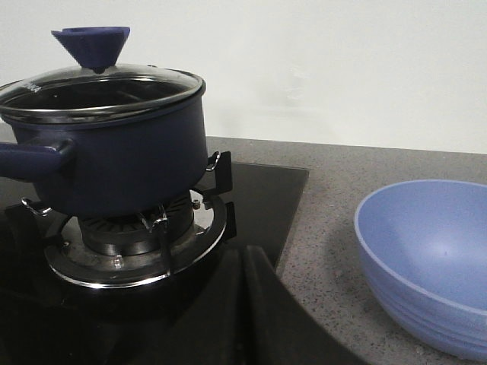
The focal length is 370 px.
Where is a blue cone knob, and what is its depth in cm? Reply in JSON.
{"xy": [93, 46], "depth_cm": 29.6}
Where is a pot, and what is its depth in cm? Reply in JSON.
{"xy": [115, 160], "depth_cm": 27.8}
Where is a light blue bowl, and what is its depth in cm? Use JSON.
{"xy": [434, 259], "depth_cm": 31.7}
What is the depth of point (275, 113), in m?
0.594
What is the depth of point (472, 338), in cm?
19.7
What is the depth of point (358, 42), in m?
0.521
